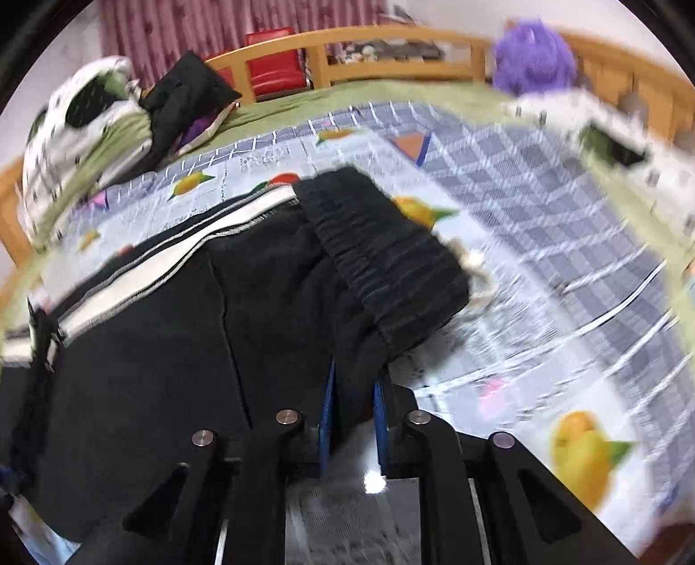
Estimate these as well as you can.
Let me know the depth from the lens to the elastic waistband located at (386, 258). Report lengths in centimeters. 12.9 cm
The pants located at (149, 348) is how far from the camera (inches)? 5.9 in
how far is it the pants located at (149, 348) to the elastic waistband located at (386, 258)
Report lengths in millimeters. 167 mm
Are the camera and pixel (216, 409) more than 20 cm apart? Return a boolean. false
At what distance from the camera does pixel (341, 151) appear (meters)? 0.346 m
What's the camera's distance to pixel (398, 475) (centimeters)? 6.2 cm
